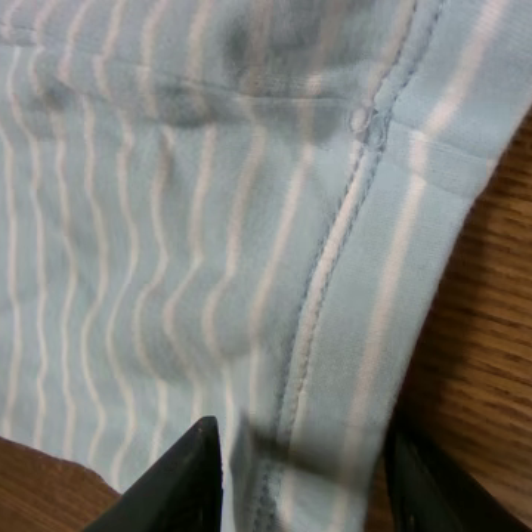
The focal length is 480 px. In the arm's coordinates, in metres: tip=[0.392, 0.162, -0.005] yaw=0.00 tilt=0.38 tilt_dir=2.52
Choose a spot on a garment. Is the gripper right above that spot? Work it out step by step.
Garment: pixel (167, 179)
Spot straight below the gripper: (315, 439)
Gap right in the image ~ -0.035 m
Gap up in the image ~ 0.050 m
Image right, in the arm's axes = (cos(yaw), sin(yaw)) = (cos(0.00), sin(0.00)) = (1.000, 0.000)
Image up, in the arm's axes = (-sin(yaw), cos(yaw)) = (0.000, 1.000)
Move = gap right * image right + gap up * image up = -0.035 * (1.000, 0.000) + 0.050 * (0.000, 1.000) = (-0.035, 0.050) m
New position = tip + move = (0.392, 0.162) + (-0.035, 0.050) = (0.357, 0.212) m
Length of the move = sqrt((-0.035)**2 + 0.050**2) = 0.061 m
Lined up (within 0.02 m)? 0.061 >= 0.02, so no
